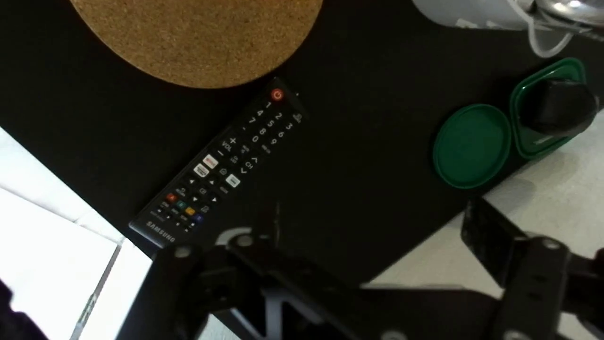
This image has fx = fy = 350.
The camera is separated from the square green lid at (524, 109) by 13.2 inches.
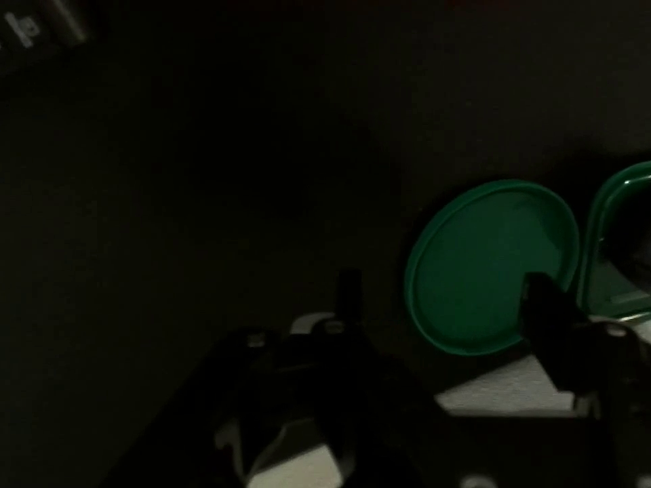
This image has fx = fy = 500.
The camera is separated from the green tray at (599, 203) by 8.4 inches.
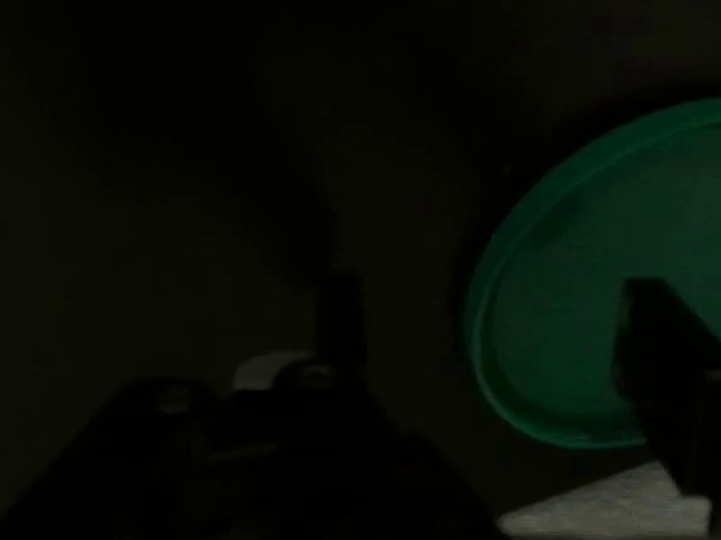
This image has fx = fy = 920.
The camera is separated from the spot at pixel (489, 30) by 5.8 inches.
